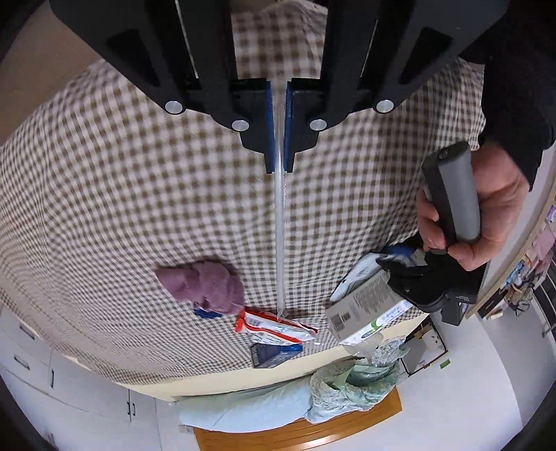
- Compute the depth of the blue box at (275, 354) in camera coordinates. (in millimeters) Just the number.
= 380
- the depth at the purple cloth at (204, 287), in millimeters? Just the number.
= 220
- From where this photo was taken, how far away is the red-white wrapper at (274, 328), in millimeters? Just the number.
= 323
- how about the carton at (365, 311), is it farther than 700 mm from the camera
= Nope.
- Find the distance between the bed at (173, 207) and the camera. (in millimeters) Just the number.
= 179
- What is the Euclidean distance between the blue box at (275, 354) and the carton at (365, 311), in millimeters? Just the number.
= 217
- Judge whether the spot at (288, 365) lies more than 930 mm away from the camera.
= Nope.
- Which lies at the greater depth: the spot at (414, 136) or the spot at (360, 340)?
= spot at (360, 340)
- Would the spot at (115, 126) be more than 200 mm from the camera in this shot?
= Nope.
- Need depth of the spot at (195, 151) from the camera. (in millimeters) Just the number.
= 153
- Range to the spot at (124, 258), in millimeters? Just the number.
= 200
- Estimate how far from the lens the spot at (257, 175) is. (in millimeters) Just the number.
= 178
